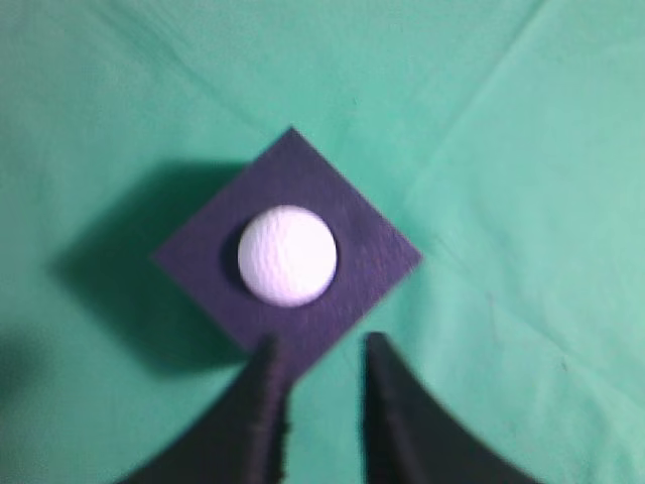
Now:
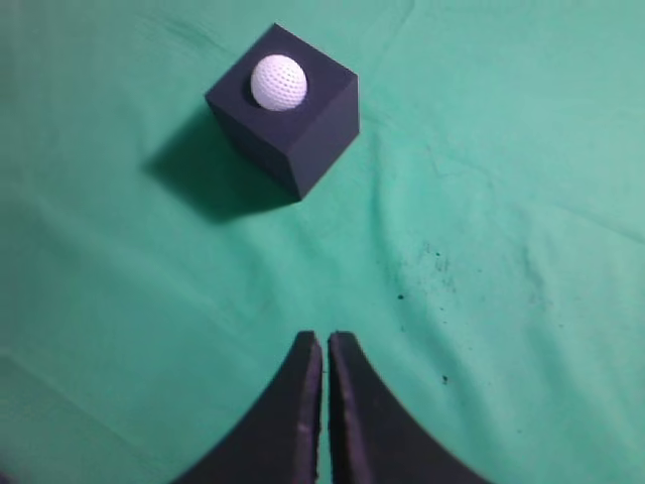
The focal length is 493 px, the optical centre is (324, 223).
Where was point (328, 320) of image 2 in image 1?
out of view
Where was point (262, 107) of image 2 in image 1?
[255, 296]
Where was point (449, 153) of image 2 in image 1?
[520, 307]
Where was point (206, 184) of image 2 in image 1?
[146, 304]
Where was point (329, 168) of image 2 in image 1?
hidden
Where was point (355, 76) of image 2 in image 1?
[421, 253]
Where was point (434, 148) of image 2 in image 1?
[499, 295]
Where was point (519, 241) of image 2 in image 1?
[592, 461]
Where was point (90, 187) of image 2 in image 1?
out of view
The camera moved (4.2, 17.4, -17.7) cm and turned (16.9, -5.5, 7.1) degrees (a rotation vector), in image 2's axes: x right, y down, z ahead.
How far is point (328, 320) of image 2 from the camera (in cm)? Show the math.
In image 1: out of view, so can't triangulate
Depth by eye ~ 38.7 cm
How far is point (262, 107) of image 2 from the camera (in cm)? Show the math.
In image 1: (255, 296)
Lens distortion: small
Without the rotation = (255, 296) rotated by (-16.9, 5.5, -7.1) degrees = (319, 461)
Shift in y = 461 - 107 = 354 px
Pixels from centre = 461 - 223 = 238 px
Depth = (focal length * move down - pixels from centre * move ahead) / shift = (493 * 17.4 - 238 * (-17.7)) / 354 = (8578.2 - (-4212.6)) / 354 = 12790.8 / 354 = 36.1 cm
